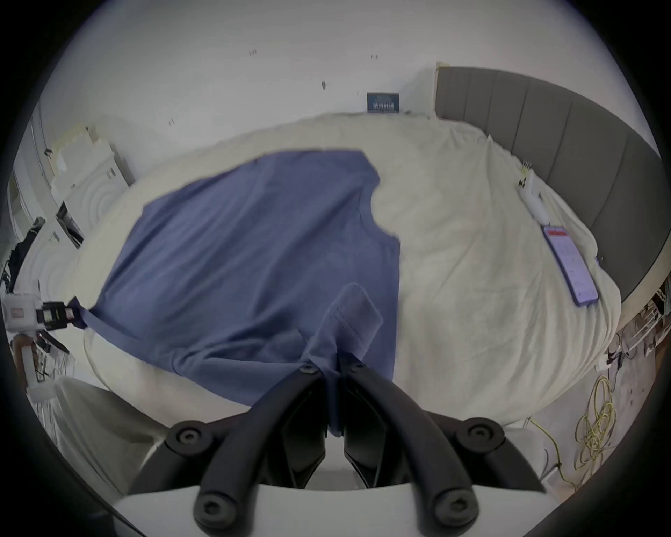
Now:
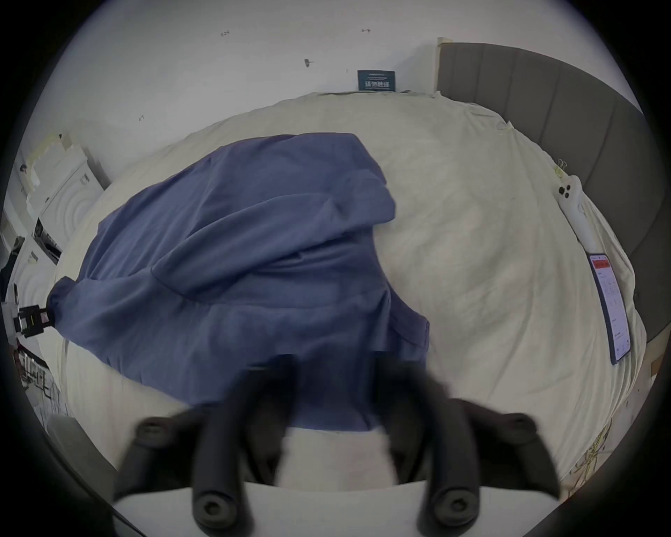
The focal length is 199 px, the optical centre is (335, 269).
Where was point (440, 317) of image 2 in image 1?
[409, 245]
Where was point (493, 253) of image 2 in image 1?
[448, 218]
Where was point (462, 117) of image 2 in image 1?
[449, 135]
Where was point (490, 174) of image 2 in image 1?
[457, 175]
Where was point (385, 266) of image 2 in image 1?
[378, 221]
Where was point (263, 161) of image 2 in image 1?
[302, 165]
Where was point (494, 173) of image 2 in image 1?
[461, 174]
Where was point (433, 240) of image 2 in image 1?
[407, 210]
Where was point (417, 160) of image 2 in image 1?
[404, 168]
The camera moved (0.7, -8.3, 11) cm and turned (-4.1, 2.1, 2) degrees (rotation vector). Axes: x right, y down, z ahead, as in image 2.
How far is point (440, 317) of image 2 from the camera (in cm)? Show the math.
In image 1: (409, 245)
Lens distortion: too large to triangulate
Depth by eye ≈ 12.4 cm
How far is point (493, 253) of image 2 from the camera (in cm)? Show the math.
In image 1: (448, 218)
Lens distortion: too large to triangulate
Depth by eye ≈ 14.4 cm
